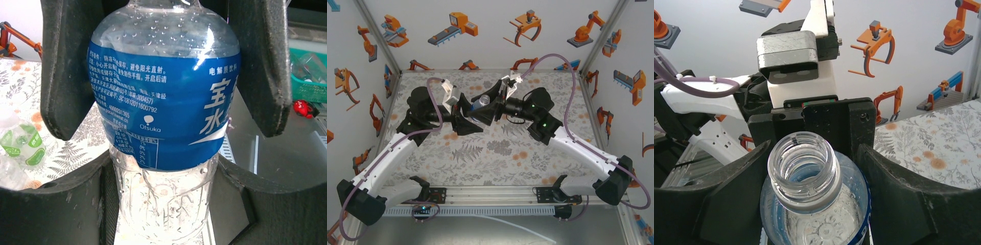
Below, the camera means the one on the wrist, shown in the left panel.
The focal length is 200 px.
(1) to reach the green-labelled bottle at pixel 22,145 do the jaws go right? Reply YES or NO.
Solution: NO
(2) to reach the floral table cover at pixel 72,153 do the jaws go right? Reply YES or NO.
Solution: NO
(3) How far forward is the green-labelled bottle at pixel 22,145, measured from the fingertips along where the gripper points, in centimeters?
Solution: about 13 centimeters
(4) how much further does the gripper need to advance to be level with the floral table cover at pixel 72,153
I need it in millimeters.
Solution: about 181 millimeters
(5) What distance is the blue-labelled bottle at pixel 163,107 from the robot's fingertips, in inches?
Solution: about 3 inches
